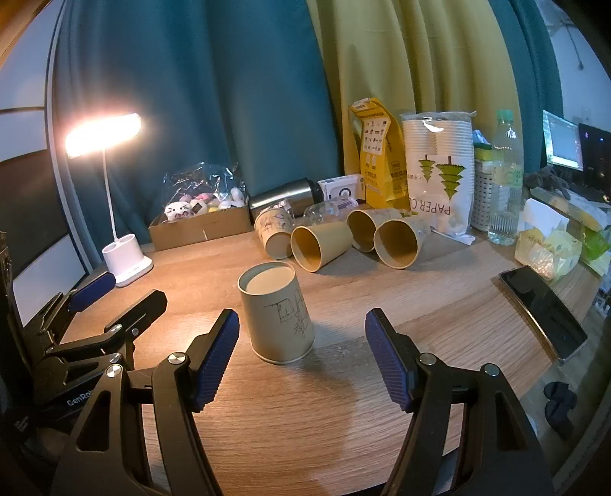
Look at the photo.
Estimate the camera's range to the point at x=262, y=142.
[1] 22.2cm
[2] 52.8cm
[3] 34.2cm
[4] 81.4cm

2

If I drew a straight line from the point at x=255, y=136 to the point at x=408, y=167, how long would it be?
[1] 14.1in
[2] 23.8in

1

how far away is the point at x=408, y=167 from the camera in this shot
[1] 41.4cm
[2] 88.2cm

1

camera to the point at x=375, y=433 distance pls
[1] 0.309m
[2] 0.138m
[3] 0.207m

2

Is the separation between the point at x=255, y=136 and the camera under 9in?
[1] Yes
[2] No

2

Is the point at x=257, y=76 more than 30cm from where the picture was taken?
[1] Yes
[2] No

1

